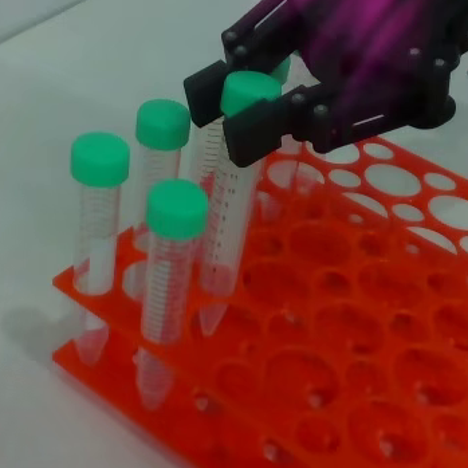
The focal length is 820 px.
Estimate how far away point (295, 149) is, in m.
0.415
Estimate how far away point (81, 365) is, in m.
0.343
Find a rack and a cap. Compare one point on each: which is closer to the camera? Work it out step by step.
Rack: pixel (409, 388), depth ≈ 32.9 cm
Cap: pixel (248, 90), depth ≈ 27.6 cm
Depths: 27.6 < 32.9
Closer to the camera: cap
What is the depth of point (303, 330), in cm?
32.4
